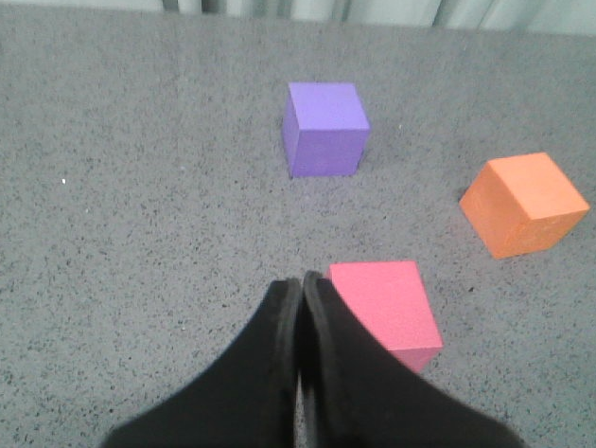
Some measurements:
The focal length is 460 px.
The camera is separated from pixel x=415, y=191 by 43cm.
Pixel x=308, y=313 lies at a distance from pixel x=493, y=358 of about 29cm.
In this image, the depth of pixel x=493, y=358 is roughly 34cm.
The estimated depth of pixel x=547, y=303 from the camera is 38cm.
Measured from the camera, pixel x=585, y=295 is 39cm away.
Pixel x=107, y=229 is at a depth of 36cm.
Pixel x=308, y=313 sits 10cm from the camera.
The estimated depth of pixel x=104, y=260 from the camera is 35cm.
